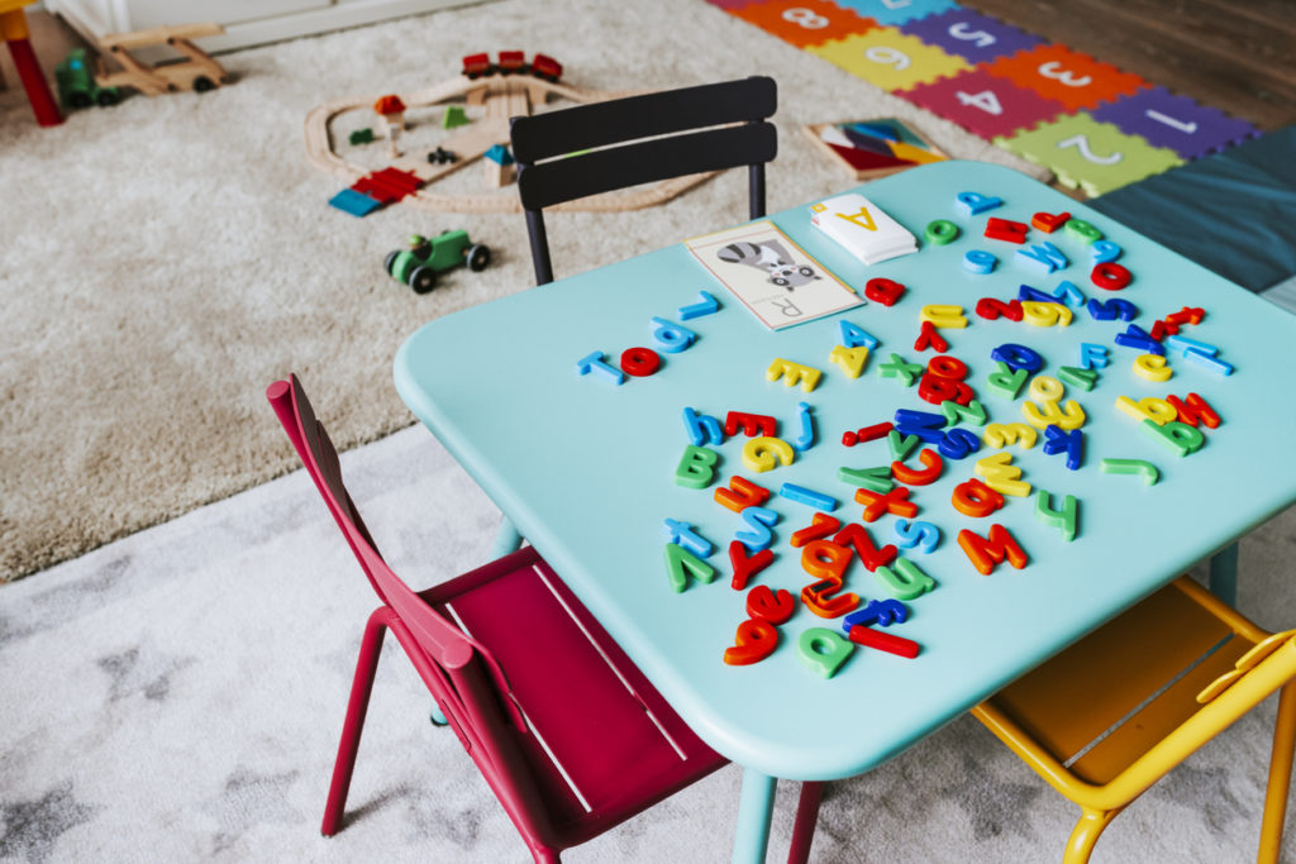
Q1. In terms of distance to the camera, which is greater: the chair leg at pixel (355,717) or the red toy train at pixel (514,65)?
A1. the red toy train

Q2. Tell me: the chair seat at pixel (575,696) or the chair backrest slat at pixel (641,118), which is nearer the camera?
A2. the chair seat

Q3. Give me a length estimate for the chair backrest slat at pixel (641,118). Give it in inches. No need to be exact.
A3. about 11 in

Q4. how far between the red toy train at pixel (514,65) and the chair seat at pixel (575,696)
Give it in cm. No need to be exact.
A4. about 163 cm

